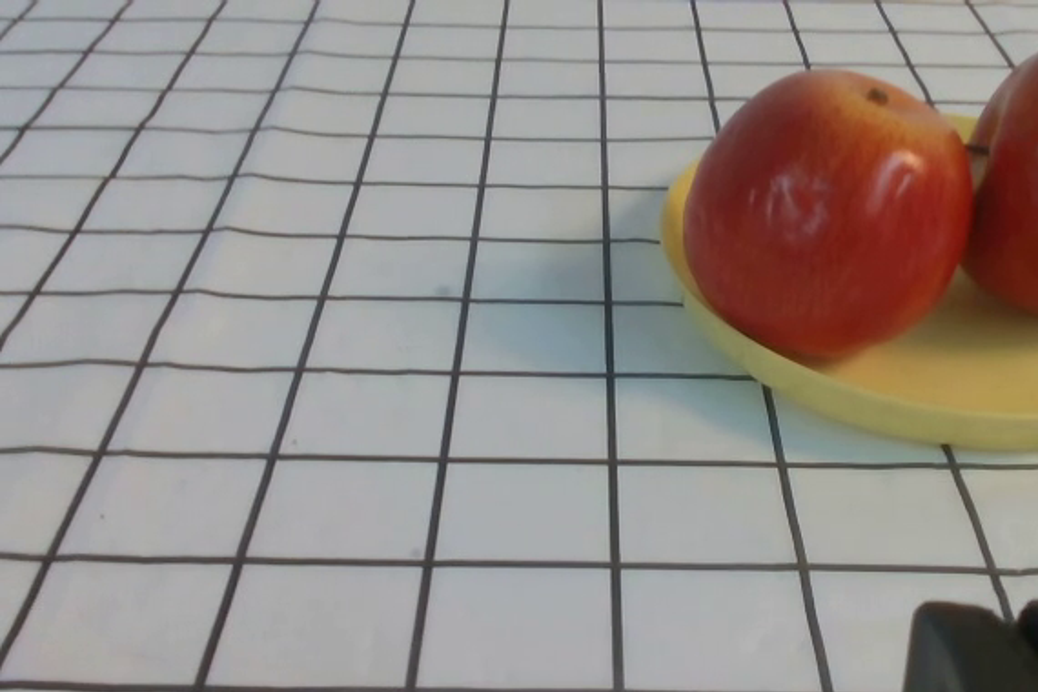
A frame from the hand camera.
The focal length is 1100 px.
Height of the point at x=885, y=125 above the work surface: 8.0cm
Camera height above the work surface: 21.3cm
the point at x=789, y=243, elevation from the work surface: 5.3cm
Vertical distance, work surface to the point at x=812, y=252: 5.2cm
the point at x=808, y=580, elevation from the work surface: 0.0cm
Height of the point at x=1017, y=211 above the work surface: 5.1cm
